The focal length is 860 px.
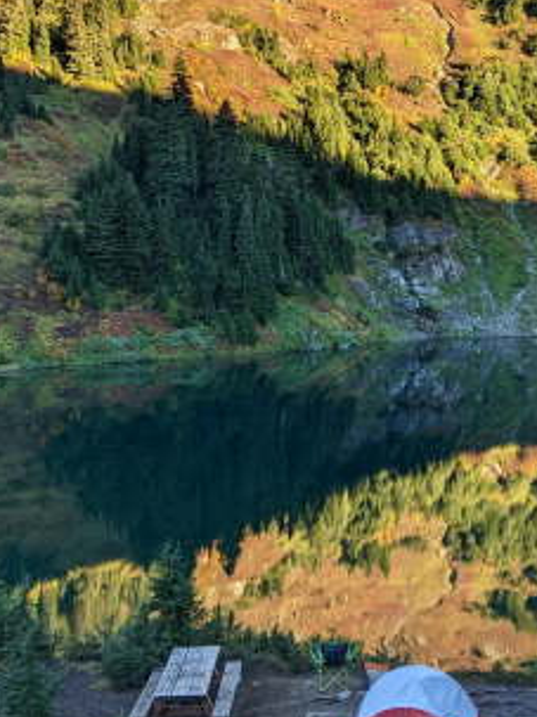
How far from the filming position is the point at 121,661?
1887cm

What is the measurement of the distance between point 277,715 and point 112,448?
93.4ft

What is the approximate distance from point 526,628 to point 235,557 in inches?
395

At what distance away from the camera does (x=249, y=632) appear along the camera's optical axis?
21827 mm

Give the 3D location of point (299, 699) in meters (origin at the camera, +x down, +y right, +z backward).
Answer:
(6.61, 0.64, -17.52)

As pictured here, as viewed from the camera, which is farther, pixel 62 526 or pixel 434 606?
pixel 62 526

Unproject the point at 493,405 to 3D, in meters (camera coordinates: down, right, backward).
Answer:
(3.22, 15.46, -58.84)

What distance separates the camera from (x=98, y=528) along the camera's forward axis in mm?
32449

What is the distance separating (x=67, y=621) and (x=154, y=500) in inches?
493

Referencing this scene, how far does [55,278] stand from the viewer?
74.2 m

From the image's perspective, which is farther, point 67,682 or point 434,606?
point 434,606

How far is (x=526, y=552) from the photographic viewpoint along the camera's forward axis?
29.5 m

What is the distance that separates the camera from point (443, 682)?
13801 millimetres

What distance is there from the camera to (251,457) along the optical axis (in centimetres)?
4316

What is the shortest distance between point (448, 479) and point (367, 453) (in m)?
6.09

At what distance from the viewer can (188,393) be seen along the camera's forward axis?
5906 centimetres

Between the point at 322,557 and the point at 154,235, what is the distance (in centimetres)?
5407

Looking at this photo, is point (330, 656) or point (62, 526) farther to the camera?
point (62, 526)

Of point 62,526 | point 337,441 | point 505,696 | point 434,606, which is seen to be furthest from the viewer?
point 337,441

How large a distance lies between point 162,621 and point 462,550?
1333 cm

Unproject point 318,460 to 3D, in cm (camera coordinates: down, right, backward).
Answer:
(494, 249, -4296)

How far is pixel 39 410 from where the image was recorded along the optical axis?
52645 mm

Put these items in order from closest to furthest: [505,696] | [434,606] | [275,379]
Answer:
[505,696], [434,606], [275,379]
